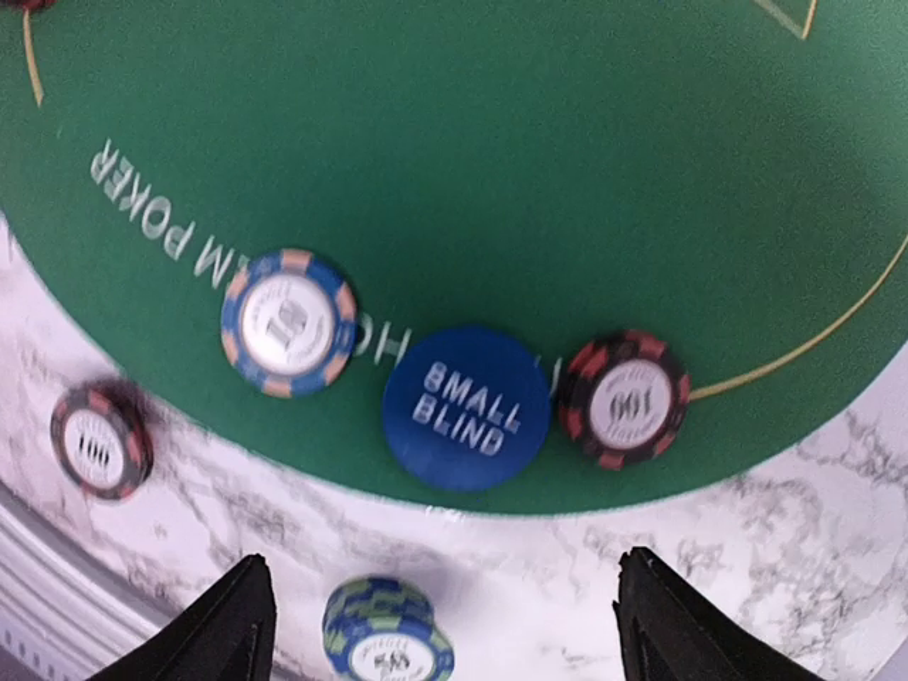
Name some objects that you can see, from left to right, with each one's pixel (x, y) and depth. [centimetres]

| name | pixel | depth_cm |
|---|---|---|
| black poker chip | [100, 440] | 12.7 |
| blue poker chip | [288, 318] | 13.1 |
| blue poker chip | [376, 647] | 12.9 |
| blue poker chip | [466, 409] | 13.6 |
| black poker chip | [624, 397] | 13.5 |
| green poker mat | [725, 183] | 13.1 |

